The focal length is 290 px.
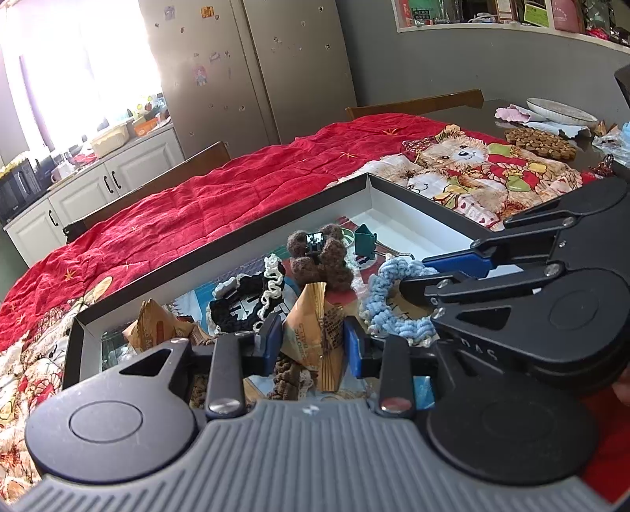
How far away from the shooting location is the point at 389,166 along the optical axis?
1.187 ft

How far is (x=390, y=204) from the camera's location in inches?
10.70

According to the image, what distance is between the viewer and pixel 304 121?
1.349 metres

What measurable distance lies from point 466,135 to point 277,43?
1.116m

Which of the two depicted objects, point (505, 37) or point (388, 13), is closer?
point (505, 37)

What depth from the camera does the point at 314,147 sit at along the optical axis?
49.0cm

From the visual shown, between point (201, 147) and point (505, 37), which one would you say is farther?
point (201, 147)

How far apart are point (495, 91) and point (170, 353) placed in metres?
1.114

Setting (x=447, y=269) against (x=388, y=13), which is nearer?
(x=447, y=269)

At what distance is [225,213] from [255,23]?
118.1 centimetres

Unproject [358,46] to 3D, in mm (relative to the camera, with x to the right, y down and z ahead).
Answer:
(241, -1049, 1232)

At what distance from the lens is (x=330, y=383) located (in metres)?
0.144

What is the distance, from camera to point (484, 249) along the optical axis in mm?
152

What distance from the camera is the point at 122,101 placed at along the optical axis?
1.499m

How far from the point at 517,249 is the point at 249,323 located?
0.174 metres

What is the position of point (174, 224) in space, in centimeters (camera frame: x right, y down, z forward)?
(-18.9, -3.6, 37.2)

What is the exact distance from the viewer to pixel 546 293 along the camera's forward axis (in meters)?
0.078

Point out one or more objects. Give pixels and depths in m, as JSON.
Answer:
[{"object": "woven trivet", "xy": [540, 143], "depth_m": 0.393}, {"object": "light blue crocheted scrunchie", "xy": [389, 299], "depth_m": 0.190}, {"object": "tan pyramid-shaped snack packet", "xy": [315, 335], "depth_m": 0.141}, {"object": "shallow black-rimmed white box", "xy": [275, 232], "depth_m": 0.265}, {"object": "brown crocheted bow clip", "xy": [319, 256], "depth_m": 0.205}, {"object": "green binder clip", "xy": [364, 240], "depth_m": 0.223}]
